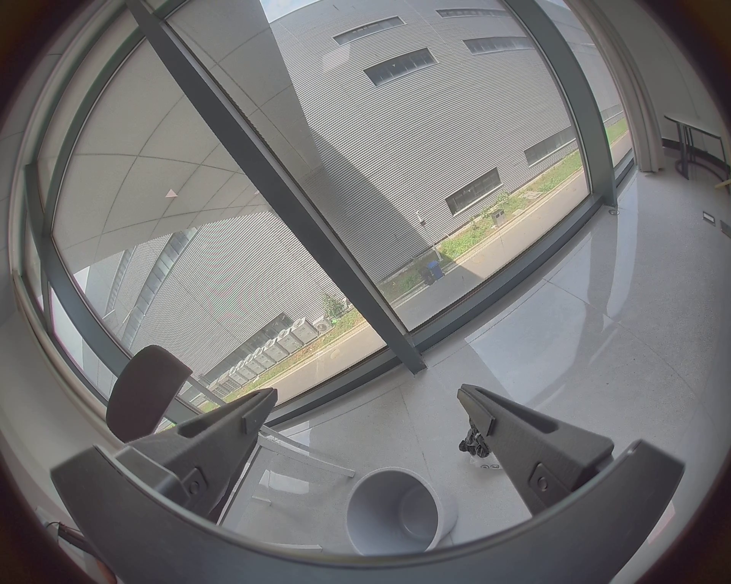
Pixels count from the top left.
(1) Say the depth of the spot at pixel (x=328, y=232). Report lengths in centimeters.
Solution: about 54.3 cm
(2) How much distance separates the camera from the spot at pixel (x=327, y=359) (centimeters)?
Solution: about 89.5 cm
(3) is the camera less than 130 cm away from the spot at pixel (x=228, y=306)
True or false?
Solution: true
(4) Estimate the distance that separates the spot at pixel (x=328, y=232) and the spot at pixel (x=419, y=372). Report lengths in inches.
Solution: about 25.0 in
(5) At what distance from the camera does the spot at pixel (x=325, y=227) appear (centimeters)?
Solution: about 54.0 cm
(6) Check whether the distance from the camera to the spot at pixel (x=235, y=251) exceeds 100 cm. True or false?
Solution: false
